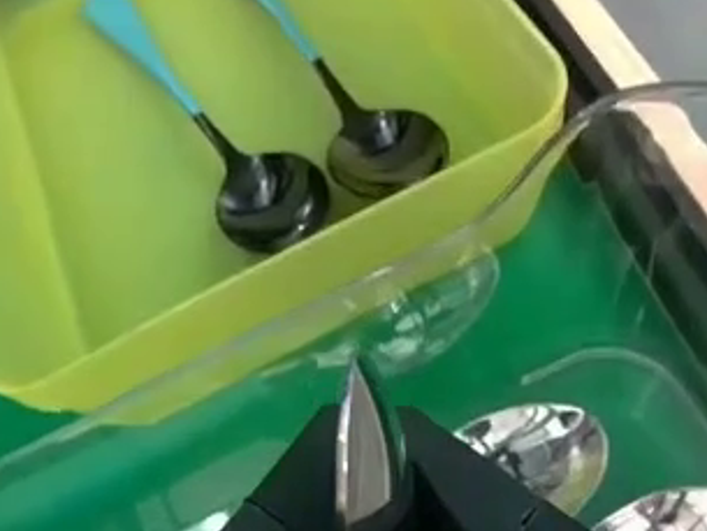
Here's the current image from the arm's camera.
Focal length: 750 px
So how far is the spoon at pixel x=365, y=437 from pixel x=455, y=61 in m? 0.225 metres
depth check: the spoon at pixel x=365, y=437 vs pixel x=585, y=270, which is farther Pixel x=585, y=270
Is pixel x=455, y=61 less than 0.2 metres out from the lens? No
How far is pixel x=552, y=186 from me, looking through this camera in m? 0.269 metres
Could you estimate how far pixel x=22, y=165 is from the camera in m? 0.317 metres
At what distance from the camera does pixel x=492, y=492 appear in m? 0.077 metres
